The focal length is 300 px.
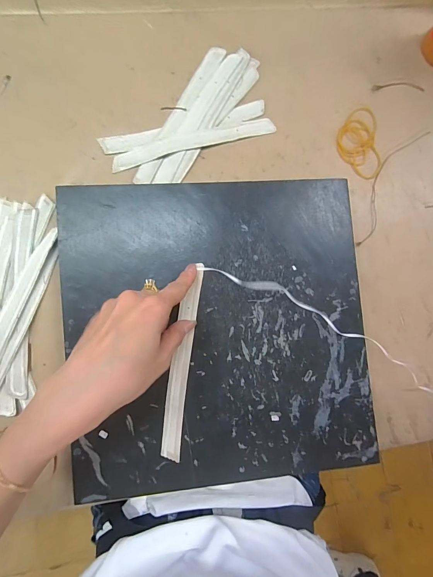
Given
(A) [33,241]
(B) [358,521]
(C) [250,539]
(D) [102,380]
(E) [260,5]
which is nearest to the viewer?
(D) [102,380]

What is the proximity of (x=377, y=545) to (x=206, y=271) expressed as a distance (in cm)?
130.9

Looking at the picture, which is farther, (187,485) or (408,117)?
(408,117)

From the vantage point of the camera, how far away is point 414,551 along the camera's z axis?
1.06m

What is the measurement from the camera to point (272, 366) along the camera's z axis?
310mm

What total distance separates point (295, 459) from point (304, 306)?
15.5cm

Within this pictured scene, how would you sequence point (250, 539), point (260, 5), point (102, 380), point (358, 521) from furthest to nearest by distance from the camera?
point (358, 521) > point (260, 5) > point (250, 539) > point (102, 380)

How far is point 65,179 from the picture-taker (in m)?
0.32

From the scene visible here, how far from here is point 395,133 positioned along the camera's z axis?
14.31 inches

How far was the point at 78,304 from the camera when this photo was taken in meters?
0.29

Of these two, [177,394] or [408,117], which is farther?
[408,117]

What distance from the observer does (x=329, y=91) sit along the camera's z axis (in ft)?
1.19

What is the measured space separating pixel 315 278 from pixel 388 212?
134mm

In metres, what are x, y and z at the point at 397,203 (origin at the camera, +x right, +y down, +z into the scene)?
(0.218, -0.102, 0.361)

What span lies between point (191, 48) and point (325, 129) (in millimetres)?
180

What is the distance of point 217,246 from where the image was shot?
0.31 metres

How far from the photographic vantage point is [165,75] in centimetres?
33.9

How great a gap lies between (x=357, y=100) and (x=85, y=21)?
0.32 meters

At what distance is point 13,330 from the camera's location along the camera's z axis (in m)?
0.30

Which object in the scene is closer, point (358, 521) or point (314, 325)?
point (314, 325)

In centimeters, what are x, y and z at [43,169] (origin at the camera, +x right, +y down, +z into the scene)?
(-18.5, -12.8, 32.2)

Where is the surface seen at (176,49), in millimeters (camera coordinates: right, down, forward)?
(-46, -271, 341)

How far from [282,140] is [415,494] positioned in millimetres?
1321
